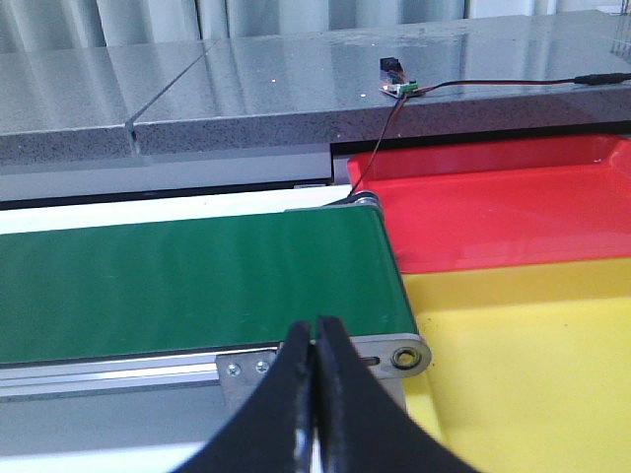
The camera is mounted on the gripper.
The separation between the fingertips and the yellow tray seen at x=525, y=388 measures 239 mm.
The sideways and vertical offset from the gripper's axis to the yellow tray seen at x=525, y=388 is 128 mm right and 132 mm down.
